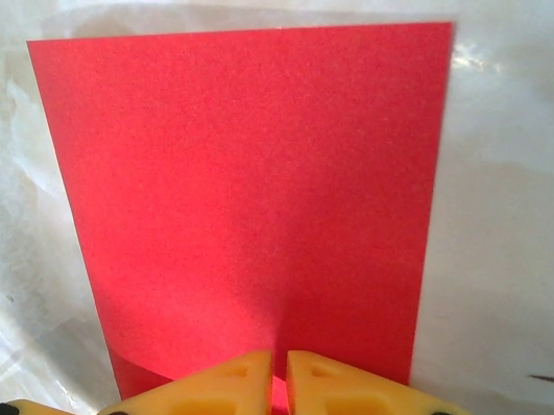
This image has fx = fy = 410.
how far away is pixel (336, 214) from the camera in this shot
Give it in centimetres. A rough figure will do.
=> Roughly 7 centimetres.
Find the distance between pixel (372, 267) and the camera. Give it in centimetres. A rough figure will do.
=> Approximately 7 centimetres.
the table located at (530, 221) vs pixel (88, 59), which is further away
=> It would be pixel (88, 59).
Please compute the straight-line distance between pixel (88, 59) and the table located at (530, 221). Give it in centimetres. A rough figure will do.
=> I get 9 centimetres.
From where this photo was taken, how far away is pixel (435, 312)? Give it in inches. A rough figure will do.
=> The depth is 3 inches.
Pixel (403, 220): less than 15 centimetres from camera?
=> Yes.
